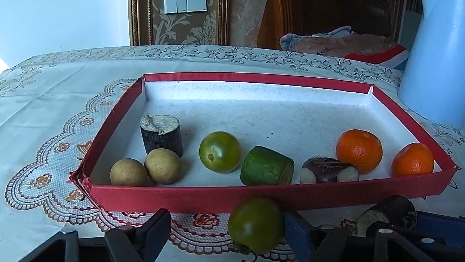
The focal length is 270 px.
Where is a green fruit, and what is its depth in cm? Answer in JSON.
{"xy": [256, 225], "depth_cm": 14.1}
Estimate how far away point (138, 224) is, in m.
0.171
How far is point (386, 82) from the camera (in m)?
0.478
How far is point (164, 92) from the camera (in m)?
0.319
